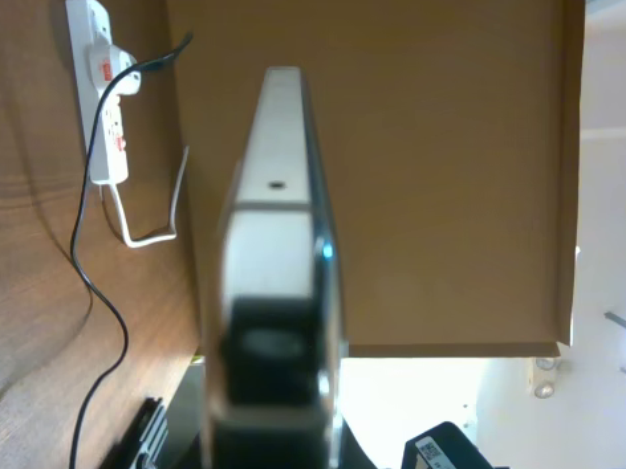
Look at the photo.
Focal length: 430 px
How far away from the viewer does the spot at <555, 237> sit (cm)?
Depth: 88.6 cm.

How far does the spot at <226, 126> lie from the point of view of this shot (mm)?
About 881 mm from the camera.

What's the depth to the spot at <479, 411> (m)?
Estimated at 2.641 m.

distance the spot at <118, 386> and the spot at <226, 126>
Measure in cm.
That's roughly 54.9 cm.

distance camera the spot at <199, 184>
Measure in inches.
Depth: 35.6 in.

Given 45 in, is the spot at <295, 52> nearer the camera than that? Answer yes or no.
Yes.

